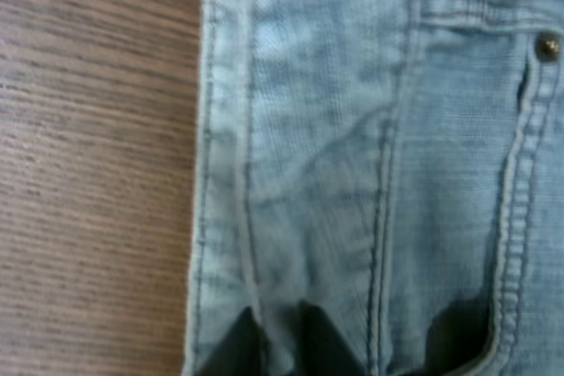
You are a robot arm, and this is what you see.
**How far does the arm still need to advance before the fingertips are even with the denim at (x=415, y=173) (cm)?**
About 3.0 centimeters.

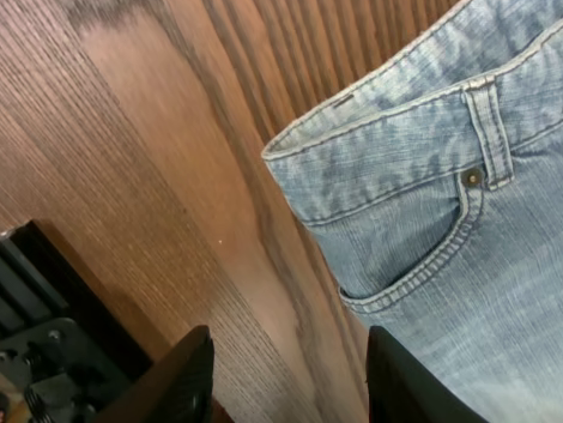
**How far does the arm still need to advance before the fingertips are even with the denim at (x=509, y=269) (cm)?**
About 10.8 centimeters.

